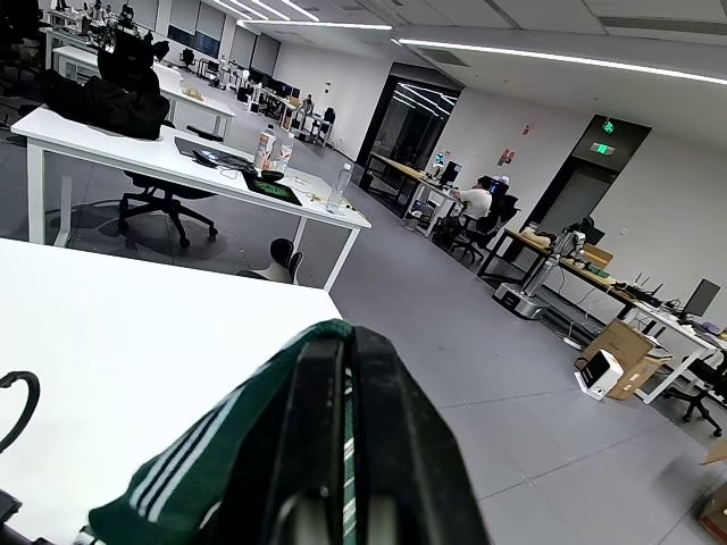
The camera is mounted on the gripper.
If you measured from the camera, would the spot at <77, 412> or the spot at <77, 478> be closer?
The spot at <77, 478>

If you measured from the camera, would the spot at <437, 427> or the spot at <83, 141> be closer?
The spot at <437, 427>

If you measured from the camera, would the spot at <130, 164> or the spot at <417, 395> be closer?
The spot at <417, 395>

